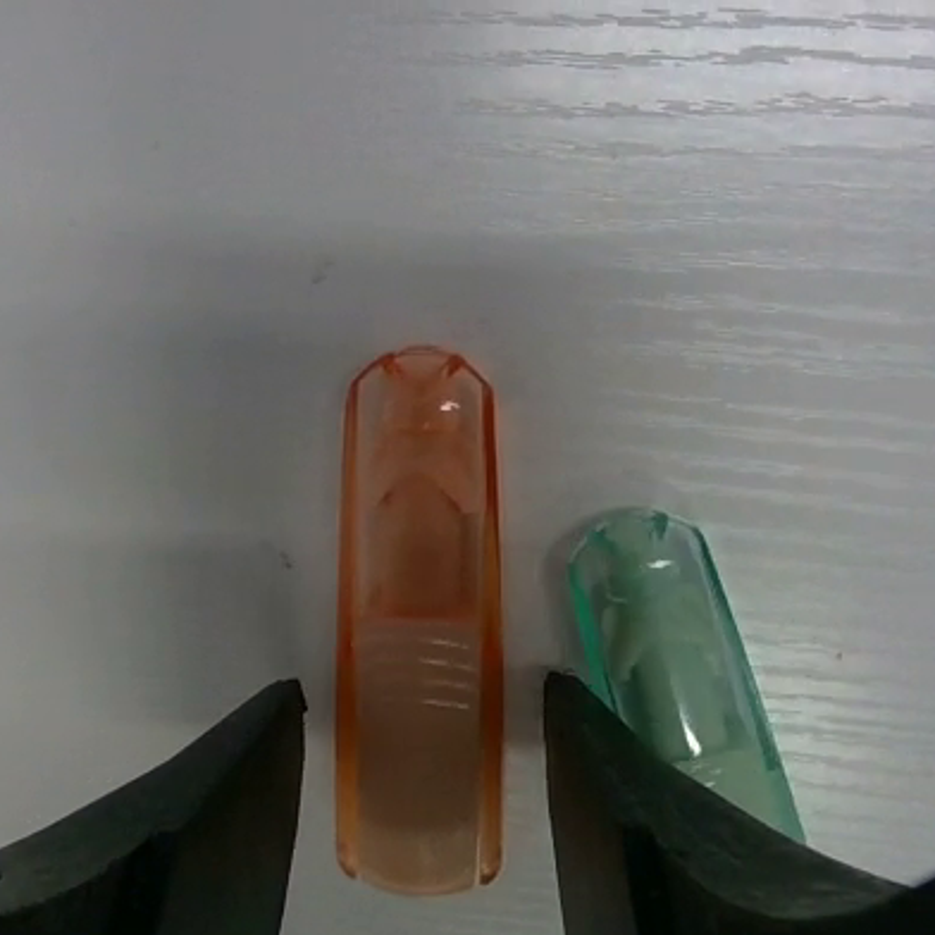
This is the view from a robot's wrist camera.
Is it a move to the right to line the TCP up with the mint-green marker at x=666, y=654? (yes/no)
yes
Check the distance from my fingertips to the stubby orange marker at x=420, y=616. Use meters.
0.019 meters
